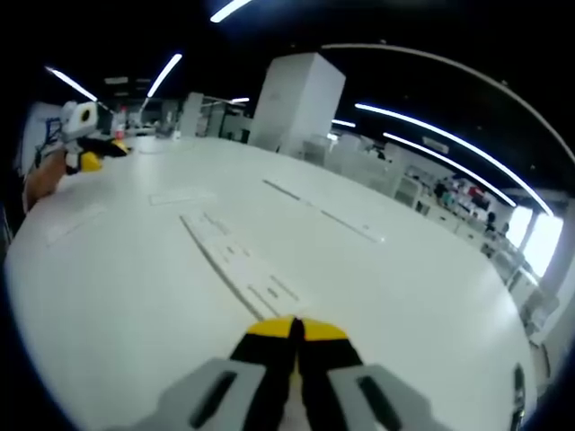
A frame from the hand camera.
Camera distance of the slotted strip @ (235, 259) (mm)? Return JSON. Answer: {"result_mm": 162}
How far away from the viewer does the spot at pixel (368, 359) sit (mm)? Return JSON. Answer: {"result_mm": 99}
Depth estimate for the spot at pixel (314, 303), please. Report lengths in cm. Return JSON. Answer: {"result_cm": 14}
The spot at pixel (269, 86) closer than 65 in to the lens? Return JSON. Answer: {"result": false}
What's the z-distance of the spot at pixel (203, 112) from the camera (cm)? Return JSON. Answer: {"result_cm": 431}
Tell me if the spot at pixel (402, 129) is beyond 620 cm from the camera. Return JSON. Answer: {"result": false}
